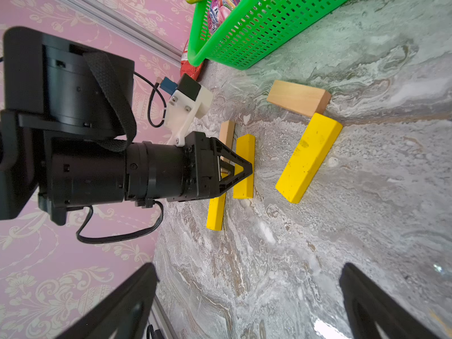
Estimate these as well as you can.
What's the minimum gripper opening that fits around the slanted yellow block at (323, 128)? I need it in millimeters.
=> 31 mm
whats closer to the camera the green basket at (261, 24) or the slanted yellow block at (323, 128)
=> The slanted yellow block
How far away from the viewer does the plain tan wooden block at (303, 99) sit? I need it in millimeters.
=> 220 mm
